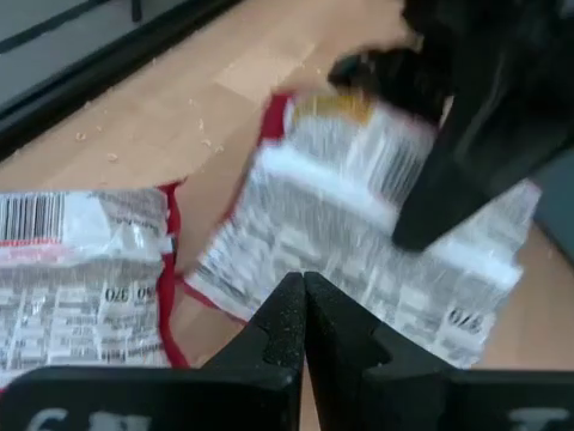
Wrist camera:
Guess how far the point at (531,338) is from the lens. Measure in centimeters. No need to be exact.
25
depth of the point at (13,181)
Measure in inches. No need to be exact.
9
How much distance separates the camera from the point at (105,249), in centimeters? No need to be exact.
17
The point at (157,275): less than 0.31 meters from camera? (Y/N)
Y
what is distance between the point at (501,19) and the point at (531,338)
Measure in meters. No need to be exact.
0.20
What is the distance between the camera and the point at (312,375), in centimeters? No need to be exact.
9
